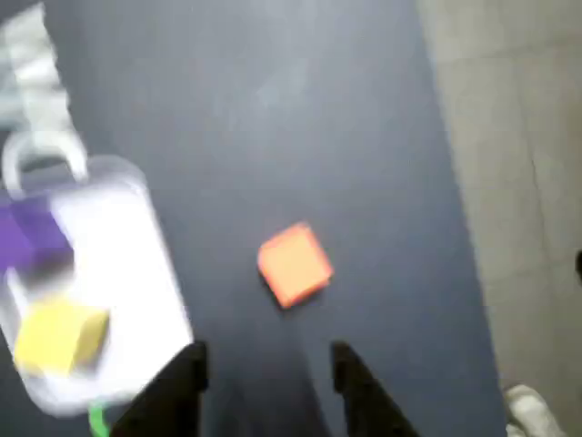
Question: Tell me the distance from the camera to the point at (297, 45). Tell me briefly.
Answer: Looks like 13.3 cm.

Question: Which one's nearer, the point at (406, 216) or the point at (543, 58)? Answer in a sentence.
Answer: It looks like the point at (406, 216) is nearer.

Question: Camera-wise, the point at (573, 307) or the orange block near (293, 263), which is closer? Answer in a sentence.
Answer: The orange block near (293, 263) is closer to the camera.

Question: Locate the purple-blue block with one point.
Answer: (32, 234)

Question: Point to a yellow block, then give the depth in cm.
Answer: (59, 336), 12.6 cm

